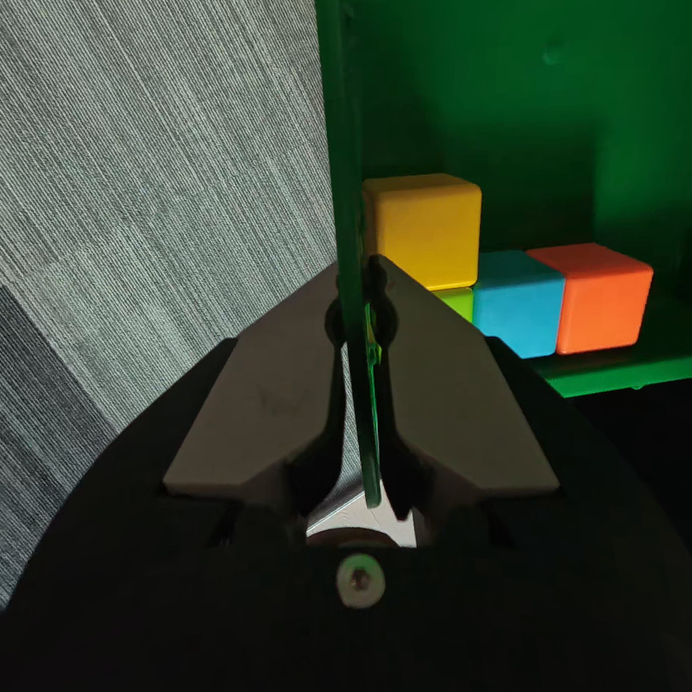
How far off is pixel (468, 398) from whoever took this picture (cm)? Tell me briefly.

The range from the camera to pixel (468, 398) is 8.0 centimeters.

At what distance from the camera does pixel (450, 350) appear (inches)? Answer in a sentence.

Relative to the camera, pixel (450, 350) sits at a depth of 3.6 inches.

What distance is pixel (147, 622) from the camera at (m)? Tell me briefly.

Along the camera's viewing axis, pixel (147, 622) is 0.052 meters out.

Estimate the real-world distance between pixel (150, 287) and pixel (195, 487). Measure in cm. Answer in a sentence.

A straight line from pixel (150, 287) to pixel (195, 487) would be 99.3 centimeters long.

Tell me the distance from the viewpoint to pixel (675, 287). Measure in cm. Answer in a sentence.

From the viewpoint of this photo, pixel (675, 287) is 21.1 centimeters away.

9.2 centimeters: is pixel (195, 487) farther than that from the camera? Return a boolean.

False

